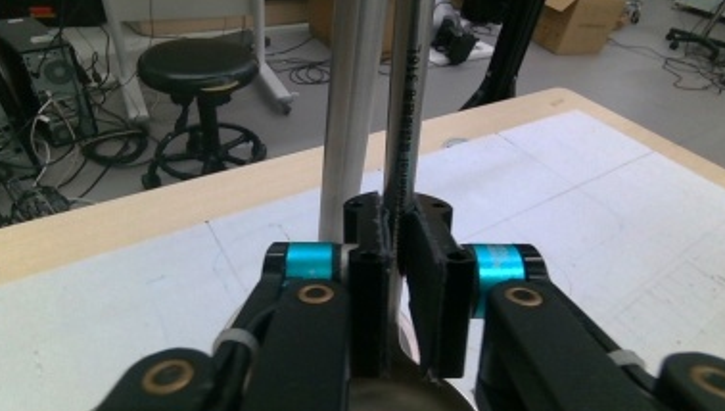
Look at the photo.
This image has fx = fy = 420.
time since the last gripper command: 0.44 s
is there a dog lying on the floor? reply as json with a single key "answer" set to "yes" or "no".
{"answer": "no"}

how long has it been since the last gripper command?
it's been 0.44 s since the last gripper command.

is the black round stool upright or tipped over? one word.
upright

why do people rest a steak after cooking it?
so it keeps its juices

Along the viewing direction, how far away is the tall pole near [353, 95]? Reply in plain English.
I'd say 15.4 cm.

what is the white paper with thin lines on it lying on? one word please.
table

